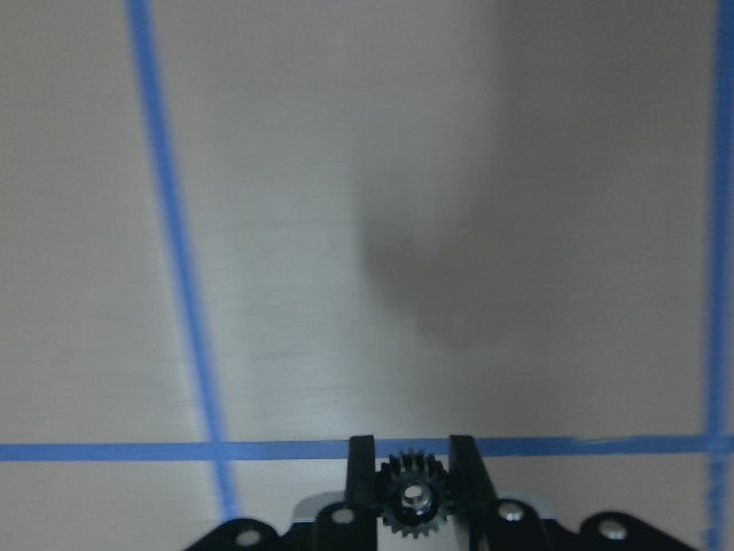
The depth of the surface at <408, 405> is 26.1 centimeters.
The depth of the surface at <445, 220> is 24.1 centimeters.
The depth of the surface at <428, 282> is 24.7 centimeters.
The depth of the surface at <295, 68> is 23.0 centimeters.
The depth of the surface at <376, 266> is 24.7 centimeters.
